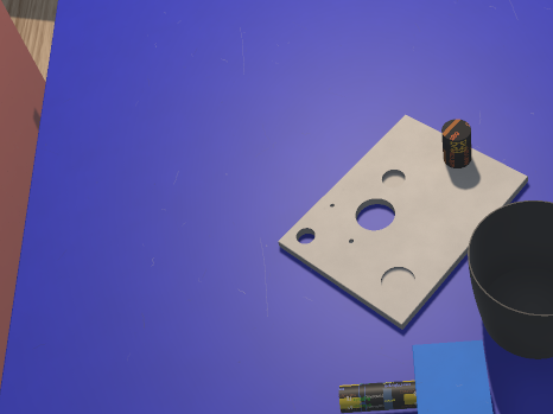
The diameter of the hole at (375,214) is 4.0 cm.
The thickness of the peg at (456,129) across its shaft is 3.0 cm.
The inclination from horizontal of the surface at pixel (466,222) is 0°.
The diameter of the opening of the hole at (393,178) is 2.5 cm.
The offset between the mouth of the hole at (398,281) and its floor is 0.3 cm.
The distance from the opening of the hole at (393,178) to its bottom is 0.6 cm.
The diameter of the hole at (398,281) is 3.3 cm.
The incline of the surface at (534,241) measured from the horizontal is 82°.
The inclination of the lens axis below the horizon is 51°.
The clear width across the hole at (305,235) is 1.9 cm.
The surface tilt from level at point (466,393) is 0°.
